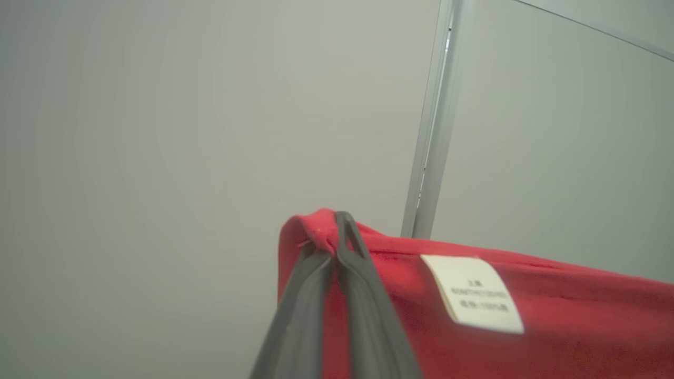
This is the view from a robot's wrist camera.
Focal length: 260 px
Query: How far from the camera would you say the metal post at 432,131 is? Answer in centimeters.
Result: 52.0 centimeters
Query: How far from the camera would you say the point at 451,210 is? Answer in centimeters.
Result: 56.3 centimeters
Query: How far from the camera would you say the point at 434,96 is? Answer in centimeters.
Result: 50.2 centimeters
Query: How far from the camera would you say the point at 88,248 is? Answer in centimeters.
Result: 43.7 centimeters
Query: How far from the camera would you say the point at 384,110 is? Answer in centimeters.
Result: 49.1 centimeters
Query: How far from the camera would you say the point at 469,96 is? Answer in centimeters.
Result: 51.5 centimeters
